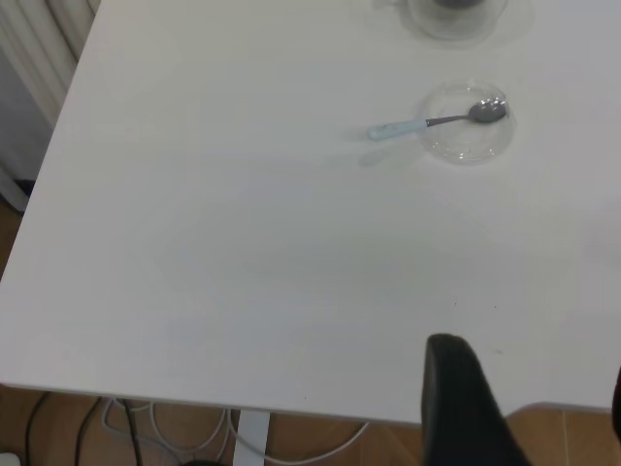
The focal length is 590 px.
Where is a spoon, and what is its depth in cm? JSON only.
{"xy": [486, 112], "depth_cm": 55.6}
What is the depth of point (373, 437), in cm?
126.0
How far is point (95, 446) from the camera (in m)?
1.31
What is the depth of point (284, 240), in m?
0.51
